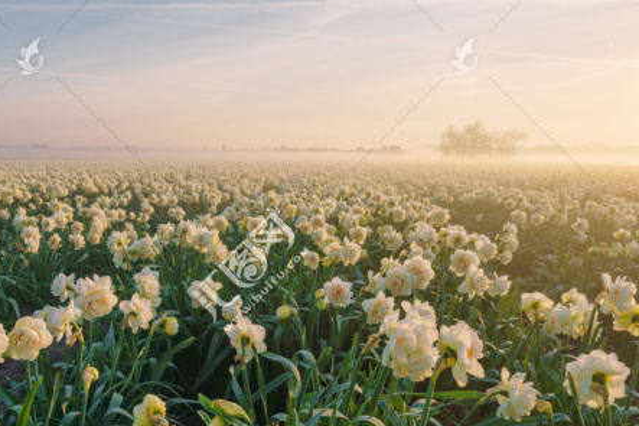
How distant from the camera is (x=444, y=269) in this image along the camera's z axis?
628cm

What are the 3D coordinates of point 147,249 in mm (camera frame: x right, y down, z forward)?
(-1728, 370, 5336)

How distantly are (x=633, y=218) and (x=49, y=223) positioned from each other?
32.7 feet

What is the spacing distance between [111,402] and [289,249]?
3801mm

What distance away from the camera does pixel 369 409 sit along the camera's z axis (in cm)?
265

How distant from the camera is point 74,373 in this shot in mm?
3555

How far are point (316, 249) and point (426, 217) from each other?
9.33 feet

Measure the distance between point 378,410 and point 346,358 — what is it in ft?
3.06

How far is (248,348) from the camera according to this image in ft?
8.74

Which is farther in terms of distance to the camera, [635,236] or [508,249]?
[635,236]

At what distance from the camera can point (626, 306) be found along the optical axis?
11.1ft

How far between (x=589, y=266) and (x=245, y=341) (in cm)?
747

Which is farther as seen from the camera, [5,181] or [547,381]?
[5,181]

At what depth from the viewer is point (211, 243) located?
5.22 metres

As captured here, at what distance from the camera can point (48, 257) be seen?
6.96 meters

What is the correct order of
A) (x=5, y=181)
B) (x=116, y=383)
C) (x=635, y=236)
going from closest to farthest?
(x=116, y=383) < (x=635, y=236) < (x=5, y=181)

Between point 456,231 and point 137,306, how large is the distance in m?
4.06

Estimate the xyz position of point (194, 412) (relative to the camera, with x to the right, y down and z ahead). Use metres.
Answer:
(-0.92, 1.45, 3.81)

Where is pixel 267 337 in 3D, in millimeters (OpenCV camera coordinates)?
(-475, 1113, 4793)

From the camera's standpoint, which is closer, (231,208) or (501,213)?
(231,208)

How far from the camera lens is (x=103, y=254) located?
7.84 m

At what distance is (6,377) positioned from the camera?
439 cm

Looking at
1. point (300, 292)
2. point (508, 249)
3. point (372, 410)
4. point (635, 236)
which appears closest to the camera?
point (372, 410)
